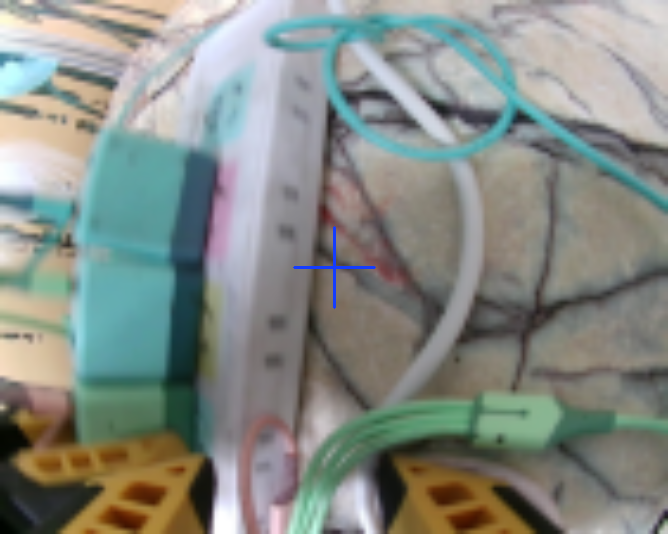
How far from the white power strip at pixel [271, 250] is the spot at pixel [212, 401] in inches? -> The distance is about 2.1 inches.
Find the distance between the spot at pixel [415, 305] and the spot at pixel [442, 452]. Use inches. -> Straight line: 1.8 inches.
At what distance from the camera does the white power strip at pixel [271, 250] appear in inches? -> Approximately 4.3 inches.
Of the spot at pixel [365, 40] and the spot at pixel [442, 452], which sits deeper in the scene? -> The spot at pixel [365, 40], it's more distant.
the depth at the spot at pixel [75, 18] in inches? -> Close to 12.4 inches.
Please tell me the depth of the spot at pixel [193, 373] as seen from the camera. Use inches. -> Looks like 4.5 inches.
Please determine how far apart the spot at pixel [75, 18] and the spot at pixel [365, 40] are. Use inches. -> About 19.8 inches, straight-line.
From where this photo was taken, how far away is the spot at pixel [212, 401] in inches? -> Approximately 4.3 inches.
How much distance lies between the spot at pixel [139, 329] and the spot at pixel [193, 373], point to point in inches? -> Just about 1.0 inches.
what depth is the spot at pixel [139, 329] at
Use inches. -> Somewhere near 4.0 inches.
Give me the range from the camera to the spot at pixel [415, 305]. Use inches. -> Estimated at 4.0 inches.
